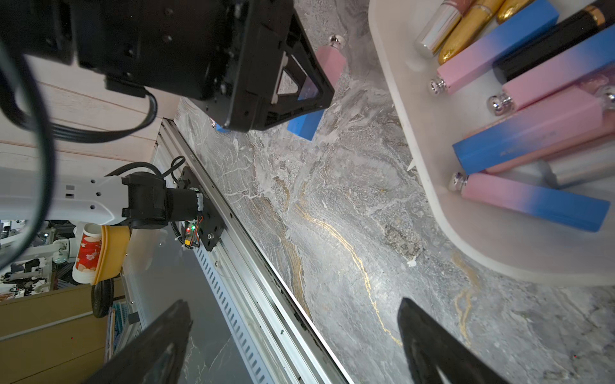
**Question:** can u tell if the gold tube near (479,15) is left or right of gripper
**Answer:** Right

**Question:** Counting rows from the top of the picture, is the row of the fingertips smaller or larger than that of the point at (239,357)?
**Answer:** Smaller

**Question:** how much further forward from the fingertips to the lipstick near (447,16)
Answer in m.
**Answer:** 0.174 meters

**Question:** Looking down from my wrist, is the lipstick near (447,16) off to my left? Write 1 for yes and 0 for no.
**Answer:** 0

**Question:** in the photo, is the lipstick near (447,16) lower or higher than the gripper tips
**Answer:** Higher

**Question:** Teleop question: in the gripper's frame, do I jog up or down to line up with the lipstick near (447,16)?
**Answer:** Up

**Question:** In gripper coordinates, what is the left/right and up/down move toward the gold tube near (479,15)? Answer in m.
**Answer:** Right by 0.150 meters / up by 0.129 meters

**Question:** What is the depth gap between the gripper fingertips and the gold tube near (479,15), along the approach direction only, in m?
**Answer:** 0.159 meters

